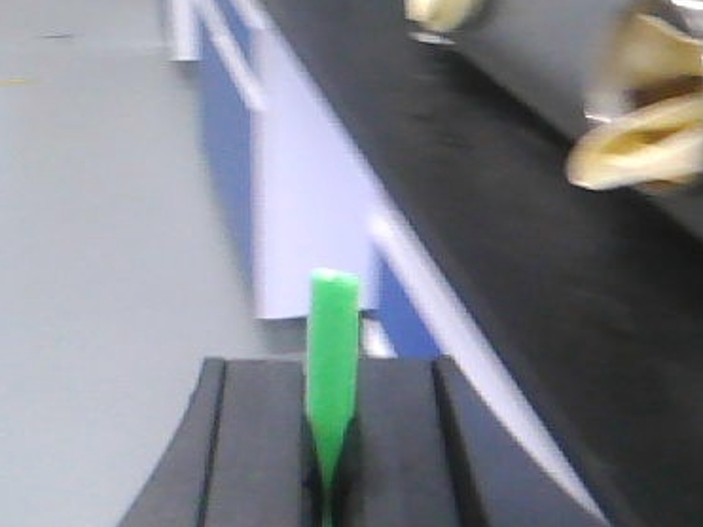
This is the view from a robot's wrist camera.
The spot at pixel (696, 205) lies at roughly 680mm from the camera.
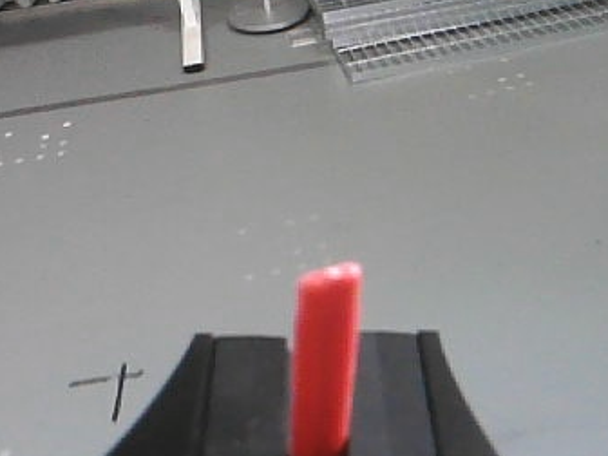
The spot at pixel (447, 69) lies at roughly 2361mm from the camera.
